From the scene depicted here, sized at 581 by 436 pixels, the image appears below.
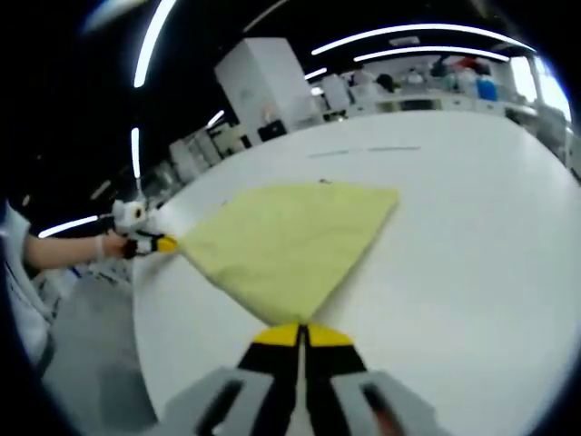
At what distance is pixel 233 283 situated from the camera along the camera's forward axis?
7.60 inches

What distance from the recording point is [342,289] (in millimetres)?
146

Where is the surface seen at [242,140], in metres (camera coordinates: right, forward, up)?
(-1.088, 3.283, 1.826)

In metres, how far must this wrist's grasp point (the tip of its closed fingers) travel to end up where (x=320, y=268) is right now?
0.039

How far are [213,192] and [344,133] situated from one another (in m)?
0.525

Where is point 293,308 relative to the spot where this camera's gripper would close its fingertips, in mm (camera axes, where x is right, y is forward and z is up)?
(-15, 6, 0)

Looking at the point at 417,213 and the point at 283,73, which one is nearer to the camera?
the point at 417,213

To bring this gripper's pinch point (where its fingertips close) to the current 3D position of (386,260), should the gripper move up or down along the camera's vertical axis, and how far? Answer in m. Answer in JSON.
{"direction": "up", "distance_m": 0.033}

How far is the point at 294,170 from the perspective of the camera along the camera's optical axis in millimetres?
446

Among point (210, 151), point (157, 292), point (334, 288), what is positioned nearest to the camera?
point (334, 288)

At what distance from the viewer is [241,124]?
2892 millimetres

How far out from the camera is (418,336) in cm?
9.1

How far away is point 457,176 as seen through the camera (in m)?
0.190

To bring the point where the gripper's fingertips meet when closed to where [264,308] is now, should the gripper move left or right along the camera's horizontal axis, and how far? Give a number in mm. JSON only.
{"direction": "left", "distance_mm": 40}

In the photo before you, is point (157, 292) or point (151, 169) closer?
point (157, 292)

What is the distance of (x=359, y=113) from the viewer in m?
1.903

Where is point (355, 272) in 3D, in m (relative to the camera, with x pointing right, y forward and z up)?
(0.048, 0.153, -0.032)

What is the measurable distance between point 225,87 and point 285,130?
4.968 feet

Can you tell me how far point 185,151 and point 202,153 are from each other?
55.2 centimetres

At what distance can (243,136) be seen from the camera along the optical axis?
3.217 meters

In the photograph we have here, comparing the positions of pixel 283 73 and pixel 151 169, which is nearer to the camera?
pixel 283 73

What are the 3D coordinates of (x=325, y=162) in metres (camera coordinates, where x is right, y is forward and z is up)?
(0.061, 0.411, 0.164)

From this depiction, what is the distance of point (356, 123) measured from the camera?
727 millimetres

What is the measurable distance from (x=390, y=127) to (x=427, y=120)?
0.167 meters

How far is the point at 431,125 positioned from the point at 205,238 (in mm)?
670

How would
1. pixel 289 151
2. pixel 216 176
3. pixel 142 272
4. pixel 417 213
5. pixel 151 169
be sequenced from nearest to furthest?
pixel 417 213 < pixel 142 272 < pixel 289 151 < pixel 216 176 < pixel 151 169

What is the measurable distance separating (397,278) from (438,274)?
0.035 m
